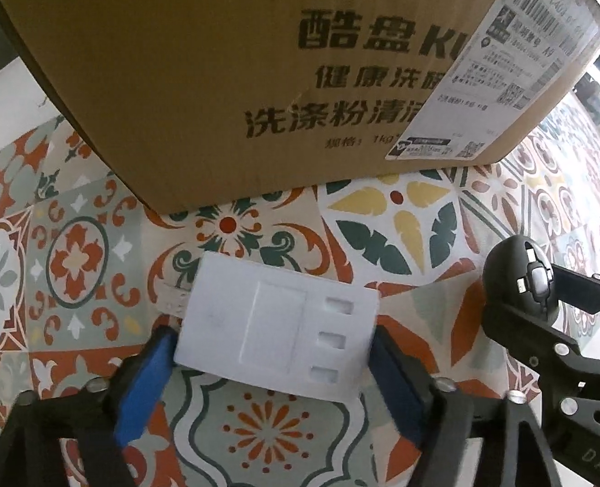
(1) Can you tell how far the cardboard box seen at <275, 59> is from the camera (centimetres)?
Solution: Around 6.3 cm
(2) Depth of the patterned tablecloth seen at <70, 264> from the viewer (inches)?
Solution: Around 4.7 in
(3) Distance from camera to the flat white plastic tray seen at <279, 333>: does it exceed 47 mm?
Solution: Yep
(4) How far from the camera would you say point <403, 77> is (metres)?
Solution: Around 0.077 m
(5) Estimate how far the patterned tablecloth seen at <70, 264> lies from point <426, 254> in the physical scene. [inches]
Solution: Around 7.8 in
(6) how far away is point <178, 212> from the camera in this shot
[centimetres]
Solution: Around 13.0 cm
